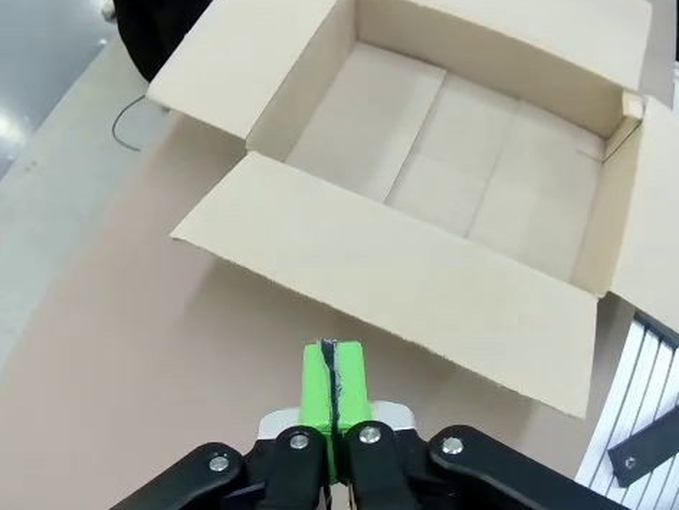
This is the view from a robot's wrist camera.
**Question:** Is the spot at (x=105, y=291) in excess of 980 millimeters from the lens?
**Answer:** no

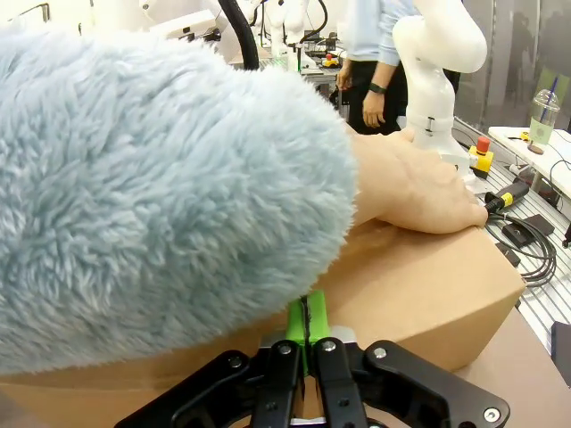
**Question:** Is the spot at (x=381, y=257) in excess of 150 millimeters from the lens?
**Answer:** yes

